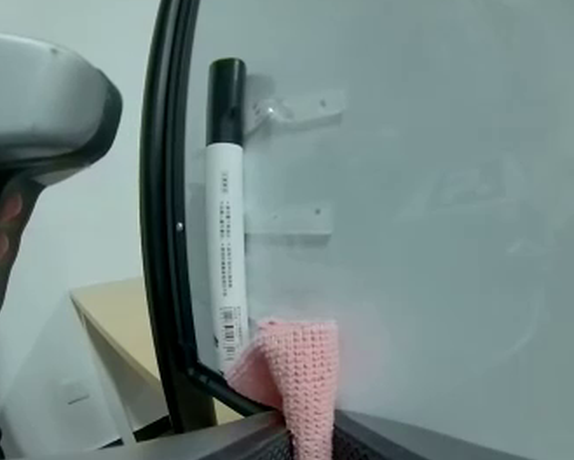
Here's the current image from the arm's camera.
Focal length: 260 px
what depth is the surface at x=185, y=182 at
Round it.
It's about 15 centimeters away.

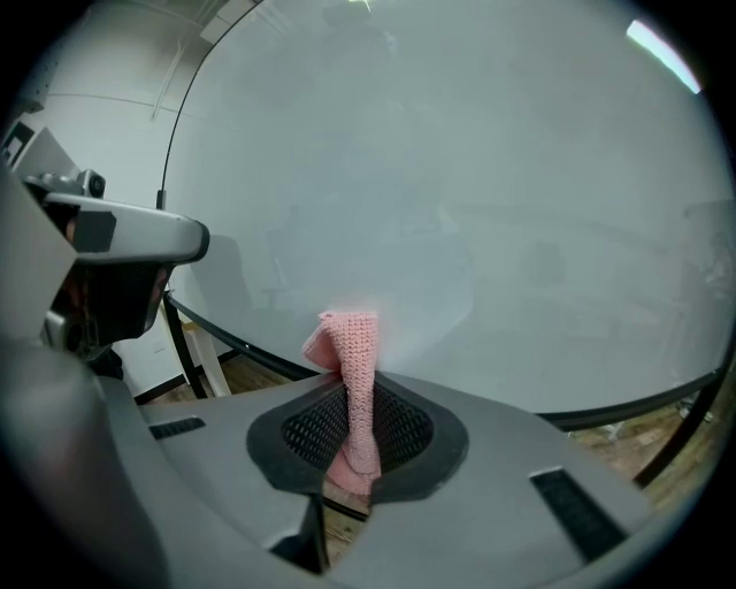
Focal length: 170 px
what depth is the pink cloth at x=354, y=339 at
Round it.
It's about 9 centimeters away.

